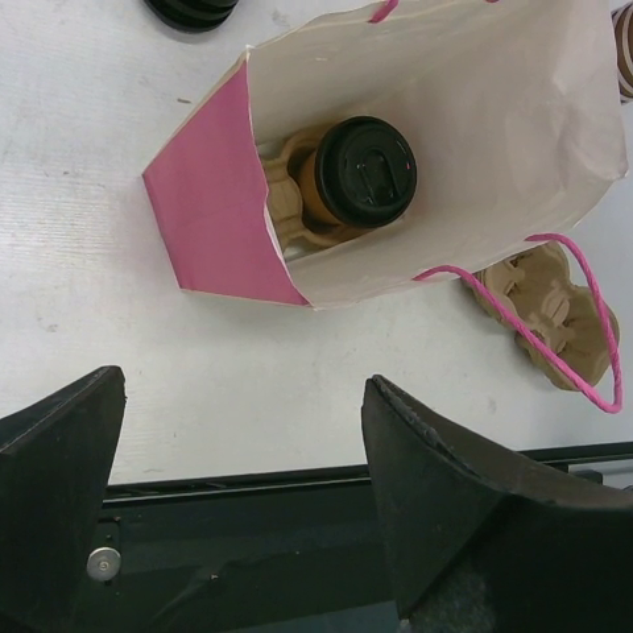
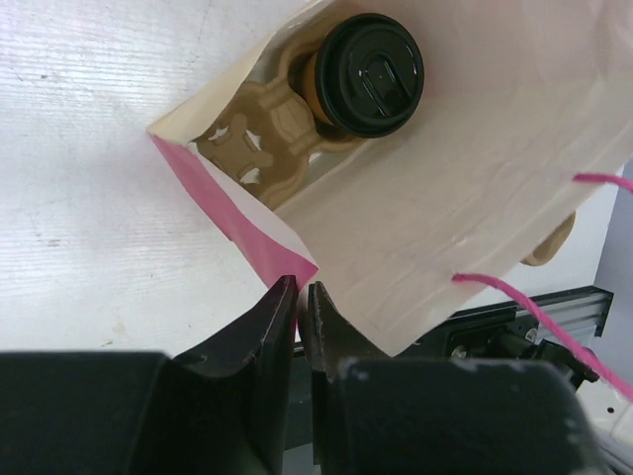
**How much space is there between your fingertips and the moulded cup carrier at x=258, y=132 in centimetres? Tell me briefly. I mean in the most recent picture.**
The moulded cup carrier at x=258, y=132 is 21.1 cm away.

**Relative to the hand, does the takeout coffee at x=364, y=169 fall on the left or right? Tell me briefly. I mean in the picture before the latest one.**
Pretty sure it's right.

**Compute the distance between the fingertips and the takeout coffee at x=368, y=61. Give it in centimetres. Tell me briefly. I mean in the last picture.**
I'd put it at 19.8 cm.

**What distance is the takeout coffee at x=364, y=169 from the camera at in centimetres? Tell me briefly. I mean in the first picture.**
Somewhere near 40.3 cm.

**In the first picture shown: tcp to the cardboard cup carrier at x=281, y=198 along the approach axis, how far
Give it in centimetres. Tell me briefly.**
28.9 cm more.

